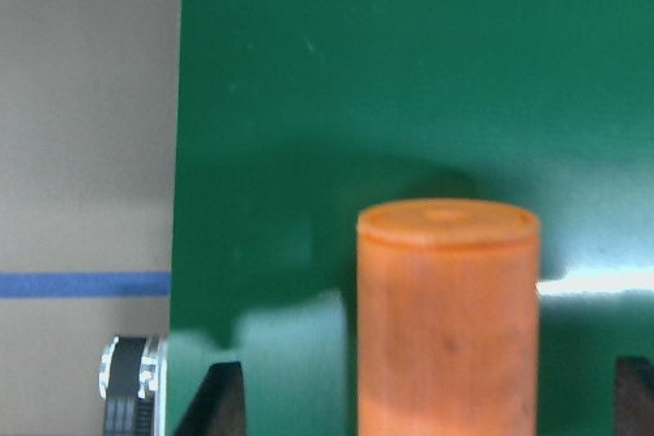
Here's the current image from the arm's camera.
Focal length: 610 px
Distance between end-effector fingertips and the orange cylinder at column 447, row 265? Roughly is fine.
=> The fingertips are 4 centimeters from the orange cylinder at column 447, row 265.
